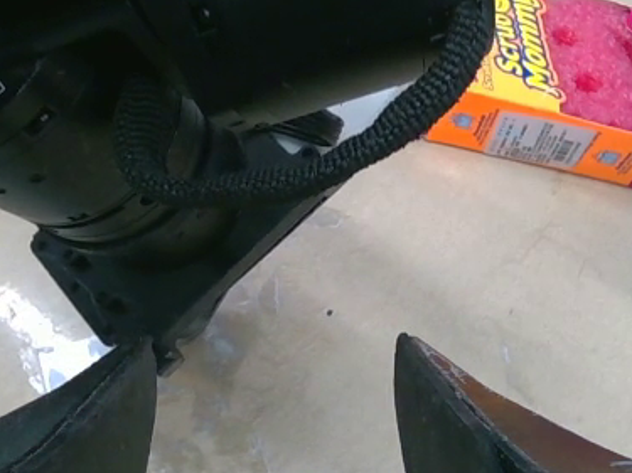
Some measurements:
Input: I'd like the distance from the camera to the surface at (472, 184).
Output: 37.4 cm
Input: In three-dimensional space, how far apart are the surface at (37, 17) and the surface at (194, 221)?
Output: 8.4 cm
Input: Now find how far the surface at (442, 68) is from the surface at (297, 93).
Output: 2.6 cm
Input: Which has the larger distance to the camera, the surface at (37, 17) or the surface at (359, 468)?
Output: the surface at (359, 468)
Input: Report the depth value at the surface at (331, 207).
Output: 35.4 cm
Input: Looking at this photo, is the surface at (442, 68) farther from the camera than the surface at (194, 221)? True or false?
Output: false
Input: Q: distance between the surface at (359, 468) and the surface at (331, 207)?
Output: 13.5 cm
Input: Find the depth of the surface at (297, 93).
Output: 12.1 cm
